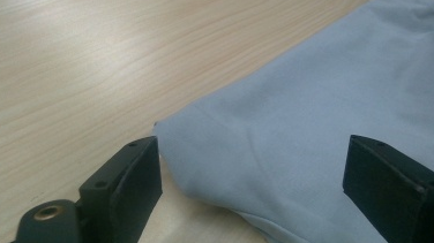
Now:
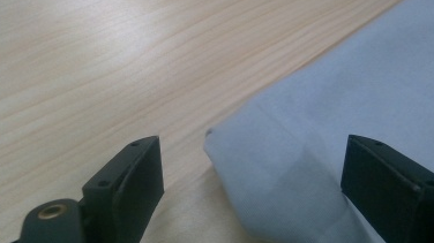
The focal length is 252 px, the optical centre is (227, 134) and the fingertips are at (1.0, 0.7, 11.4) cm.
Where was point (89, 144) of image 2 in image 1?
[67, 144]
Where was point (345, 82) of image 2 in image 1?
[272, 89]
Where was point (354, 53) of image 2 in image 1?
[281, 67]
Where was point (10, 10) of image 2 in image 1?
[4, 44]
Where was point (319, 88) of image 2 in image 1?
[248, 92]
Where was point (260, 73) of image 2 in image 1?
[208, 85]
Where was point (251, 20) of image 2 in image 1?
[204, 44]
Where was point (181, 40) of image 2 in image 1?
[146, 63]
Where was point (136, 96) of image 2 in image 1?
[107, 106]
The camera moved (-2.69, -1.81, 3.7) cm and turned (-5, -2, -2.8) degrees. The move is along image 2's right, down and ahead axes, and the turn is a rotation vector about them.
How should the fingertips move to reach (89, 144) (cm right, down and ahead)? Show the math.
Match in image 1: (67, 144)
Lens distortion: small
With the camera's turn undone = (67, 144) rotated by (5, 2, 2.8) degrees = (79, 115)
Shift in y = 115 - 144 = -29 px
Pixels from centre = 115 - 134 = -19 px
Depth = (focal length · move down - pixels from centre · move ahead) / shift = (252 · (-1.81) - (-19) · 3.7) / (-29) = (-456.12 - (-70.3)) / (-29) = -385.82 / (-29) = 13.3 cm
Right of the camera = (x - centre x) · depth / focal length = (89 - 227) · 13.3 / 252 = -7.3 cm
Down from the camera = (y - centre y) · depth / focal length = (144 - 134) · 13.3 / 252 = 0.5 cm
From the fingertips = (right, down, depth) - fingertips = (-7.3, 0.5, 13.3) - (1.0, 0.7, 11.4) = (-8.3, -0.2, 1.9) cm
Would closing now pinch that exact spot? no
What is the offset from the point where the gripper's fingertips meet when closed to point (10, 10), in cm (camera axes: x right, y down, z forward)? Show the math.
Match in image 1: (4, 44)
Lens distortion: small
With the camera's turn undone = (4, 44) rotated by (5, 2, 2.8) degrees = (17, 11)
Shift in x = 17 - 10 = 7 px, too small to triangulate
Estimated depth ≈ 17.3 cm
Right of the camera = (x - centre x) · depth / focal length = (10 - 227) · 17.3 / 252 = -14.9 cm
Down from the camera = (y - centre y) · depth / focal length = (10 - 134) · 17.3 / 252 = -8.5 cm
From the fingertips = (right, down, depth) - fingertips = (-14.9, -8.5, 17.3) - (1.0, 0.7, 11.4) = (-15.9, -9.2, 5.9) cm
Would closing now pinch that exact spot? no
